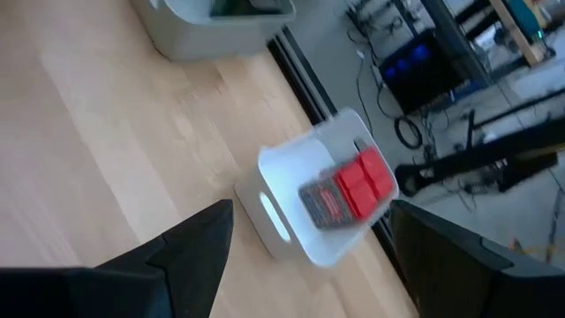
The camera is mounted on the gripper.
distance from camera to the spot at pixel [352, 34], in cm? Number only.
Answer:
238.2
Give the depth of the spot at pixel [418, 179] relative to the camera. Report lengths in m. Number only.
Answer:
1.953
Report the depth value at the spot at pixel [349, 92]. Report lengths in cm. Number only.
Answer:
205.8
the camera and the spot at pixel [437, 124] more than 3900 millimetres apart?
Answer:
No.
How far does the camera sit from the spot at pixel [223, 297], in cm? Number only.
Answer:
30.3
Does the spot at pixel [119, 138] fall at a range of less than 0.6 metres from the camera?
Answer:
Yes.
